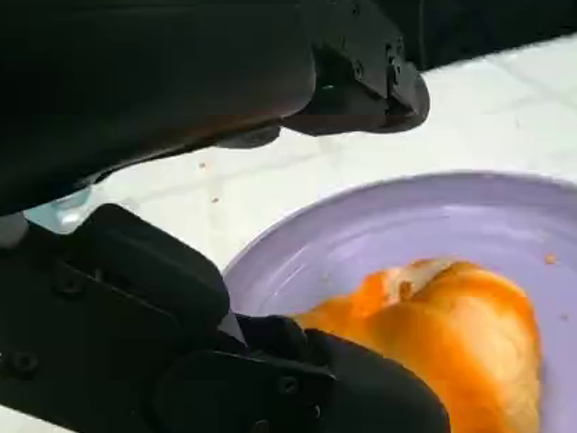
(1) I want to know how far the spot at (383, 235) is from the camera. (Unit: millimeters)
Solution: 286 mm
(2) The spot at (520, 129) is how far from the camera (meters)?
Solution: 0.395 m
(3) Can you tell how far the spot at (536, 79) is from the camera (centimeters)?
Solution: 47.0 cm
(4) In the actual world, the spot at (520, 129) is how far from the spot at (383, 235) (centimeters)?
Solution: 17.9 cm
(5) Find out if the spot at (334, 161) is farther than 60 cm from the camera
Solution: no
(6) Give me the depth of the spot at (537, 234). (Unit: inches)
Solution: 10.3 in
